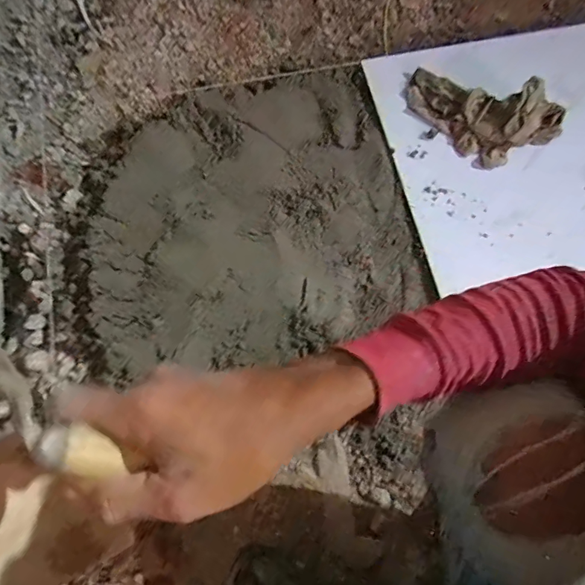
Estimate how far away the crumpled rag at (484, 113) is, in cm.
79.6
